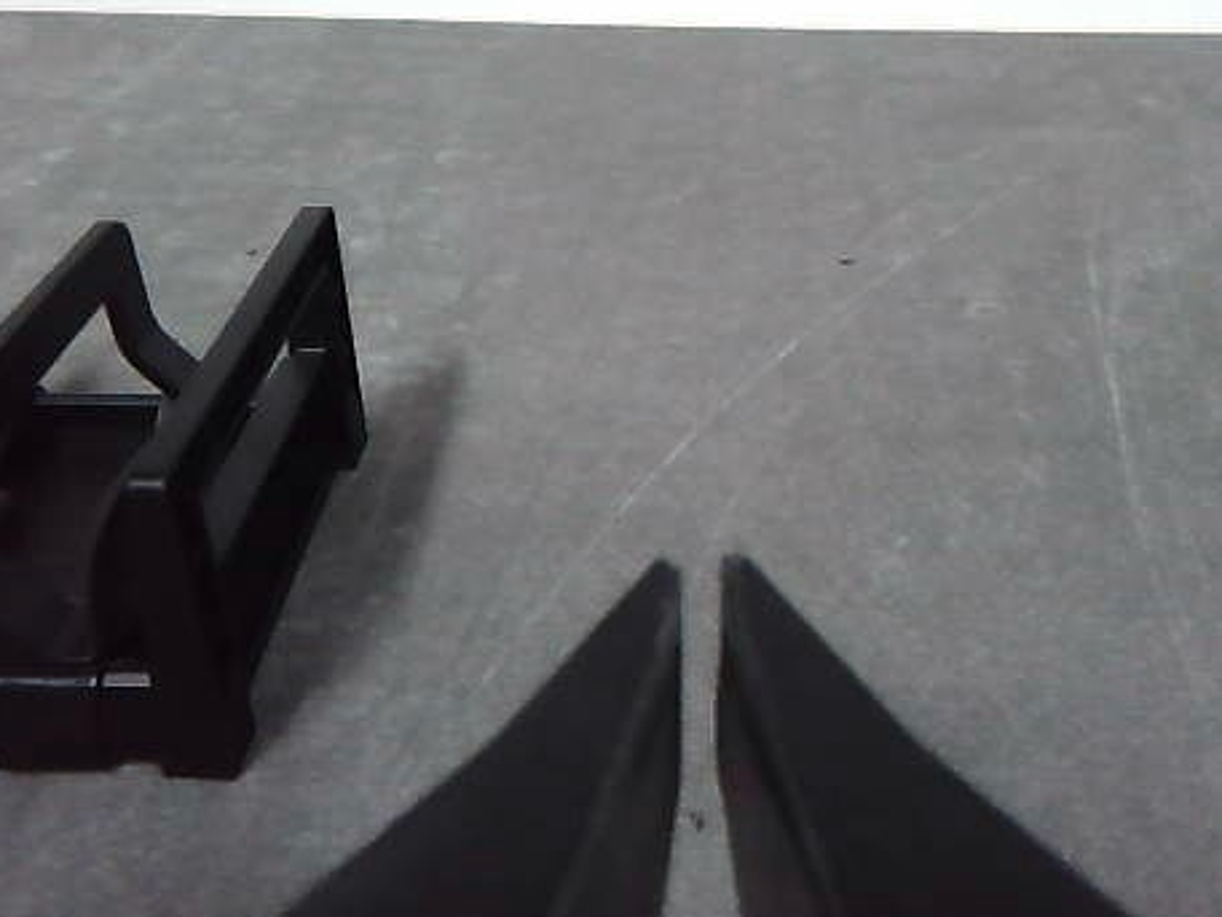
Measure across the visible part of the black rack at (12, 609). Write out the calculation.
True size ≈ 12.9 cm
Edges: (91, 229), (91, 765)
Apparent size = 765 − 229 = 536 px
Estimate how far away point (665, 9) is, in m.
0.715
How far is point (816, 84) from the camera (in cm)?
63.7
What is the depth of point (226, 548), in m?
0.253
